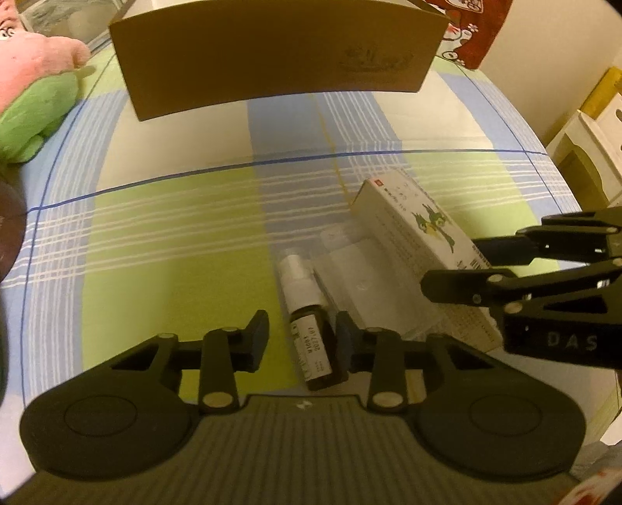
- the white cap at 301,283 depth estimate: 17.8 cm.
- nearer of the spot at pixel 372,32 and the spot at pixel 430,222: The spot at pixel 430,222.
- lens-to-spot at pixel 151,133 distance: 24.4 cm.
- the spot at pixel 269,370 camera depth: 16.8 cm.
